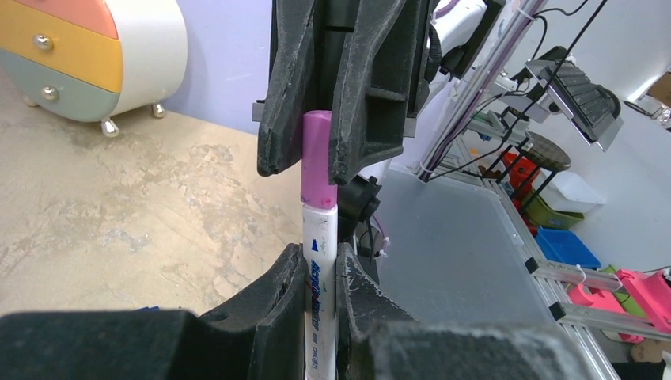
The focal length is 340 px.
Prompt: Please compute the straight-line distance between the point at (164,81) and the point at (583,50).
(1) 193.8 cm
(2) 137.3 cm
(3) 273.7 cm
(4) 97.2 cm
Response: 3

Prompt: At what distance from the camera does the point at (164,81) appear?
(1) 61.6 cm
(2) 18.7 cm
(3) 33.9 cm
(4) 10.3 cm
Response: 1

Prompt: Which has the larger distance to the camera, the pink cap at (319,158) or the point at (646,217)?
(1) the point at (646,217)
(2) the pink cap at (319,158)
Response: 1

Prompt: Next: the point at (230,127) or the point at (389,96), which is closer to the camera?
(1) the point at (230,127)
(2) the point at (389,96)
Response: 2

Prompt: Find the depth of the white pen at (320,261).
(1) 22.0 cm
(2) 11.9 cm
Response: 2

Prompt: distance camera the point at (73,178)
(1) 73.1 cm
(2) 36.6 cm
(3) 103.3 cm
(4) 51.7 cm
Response: 4

Prompt: Say the depth of the point at (583,50).
(1) 123.2 cm
(2) 65.5 cm
(3) 34.8 cm
(4) 231.9 cm
Response: 4

Prompt: Give me the depth of the point at (327,17).
(1) 3.8 cm
(2) 22.8 cm
(3) 6.9 cm
(4) 12.5 cm
Response: 4

